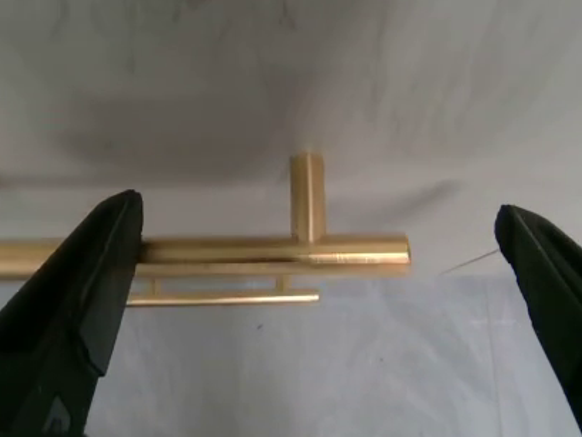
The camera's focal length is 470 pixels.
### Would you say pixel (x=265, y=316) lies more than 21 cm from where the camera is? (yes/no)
Yes.

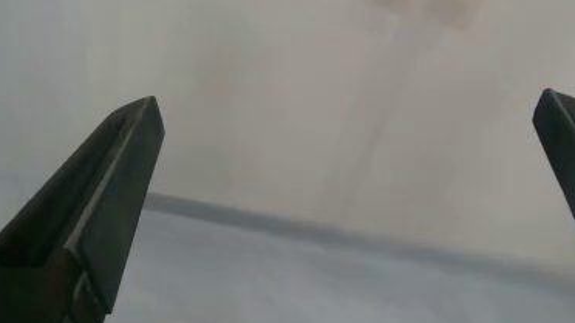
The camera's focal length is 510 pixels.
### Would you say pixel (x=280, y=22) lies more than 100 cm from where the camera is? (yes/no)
No.

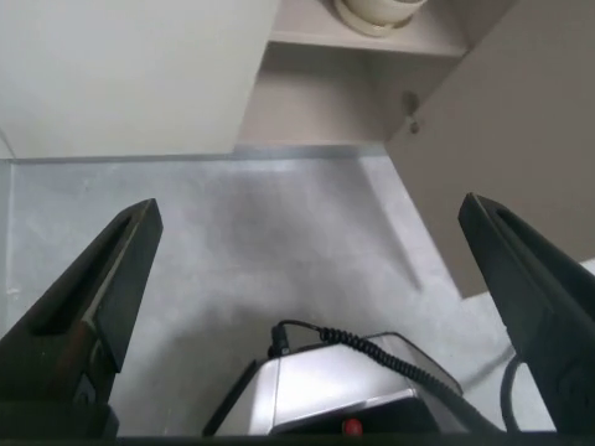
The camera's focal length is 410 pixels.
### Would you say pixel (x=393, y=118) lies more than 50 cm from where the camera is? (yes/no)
Yes.

